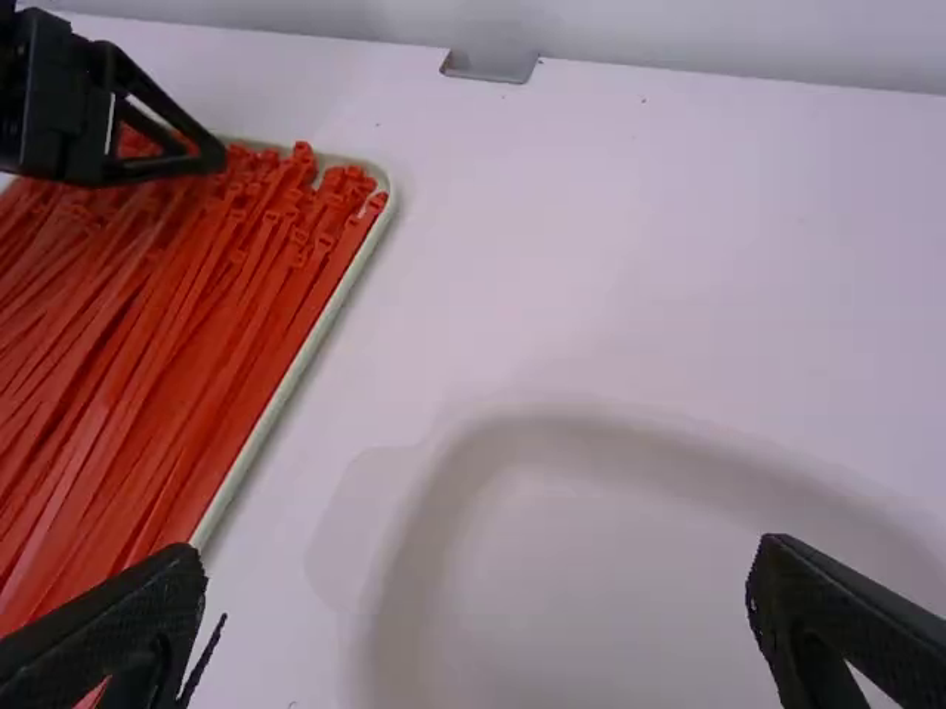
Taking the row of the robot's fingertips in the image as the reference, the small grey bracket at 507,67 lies above it.
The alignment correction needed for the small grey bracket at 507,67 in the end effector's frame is 20 millimeters right and 82 millimeters up.
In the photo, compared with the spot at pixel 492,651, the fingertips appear higher.
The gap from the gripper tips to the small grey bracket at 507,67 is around 390 millimeters.
